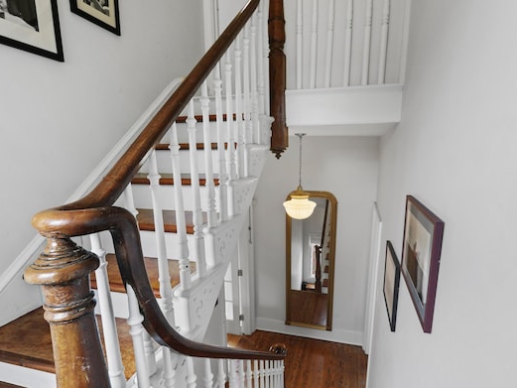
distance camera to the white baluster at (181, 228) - 1.27 meters
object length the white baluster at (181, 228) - 0.78 meters
